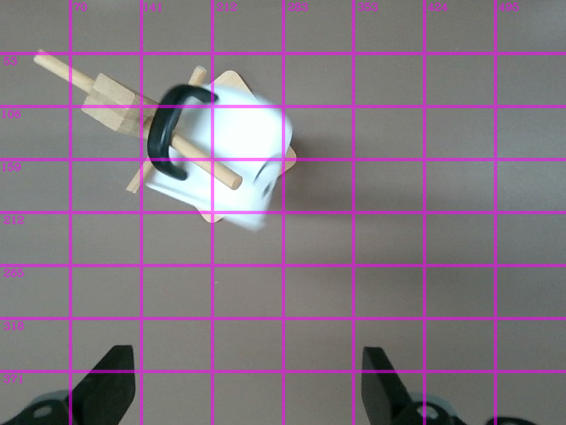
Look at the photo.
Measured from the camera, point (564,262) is 55.0 centimeters away.
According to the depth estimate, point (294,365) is 58.0 centimeters from the camera.
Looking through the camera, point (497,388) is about 56.9 centimeters away.
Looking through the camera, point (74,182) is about 57.2 centimeters away.
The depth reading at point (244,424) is 59.2 centimeters.
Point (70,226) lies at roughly 57.8 centimeters from the camera.
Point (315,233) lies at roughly 56.2 centimeters from the camera.
